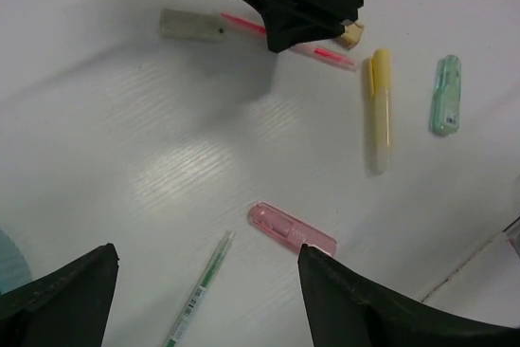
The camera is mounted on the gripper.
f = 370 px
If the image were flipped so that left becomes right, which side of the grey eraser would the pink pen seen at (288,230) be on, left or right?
left
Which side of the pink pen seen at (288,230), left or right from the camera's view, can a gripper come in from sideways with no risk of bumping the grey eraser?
right
